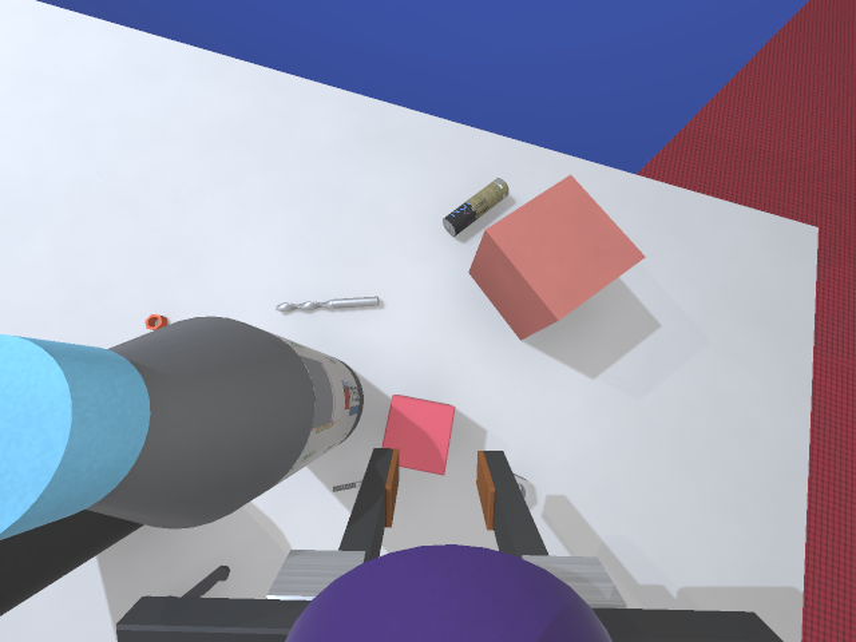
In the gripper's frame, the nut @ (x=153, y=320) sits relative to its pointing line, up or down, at 5 cm up.
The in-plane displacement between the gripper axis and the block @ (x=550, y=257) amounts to 6 cm to the right and 8 cm up.
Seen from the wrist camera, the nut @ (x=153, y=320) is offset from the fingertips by 18 cm to the left.
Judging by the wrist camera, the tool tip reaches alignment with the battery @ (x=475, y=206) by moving up.
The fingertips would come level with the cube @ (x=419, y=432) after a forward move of 3 cm.
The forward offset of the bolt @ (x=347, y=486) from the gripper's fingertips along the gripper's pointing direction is 5 cm.
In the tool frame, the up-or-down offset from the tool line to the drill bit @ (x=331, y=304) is 6 cm up.
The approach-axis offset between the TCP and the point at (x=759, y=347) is 9 cm.
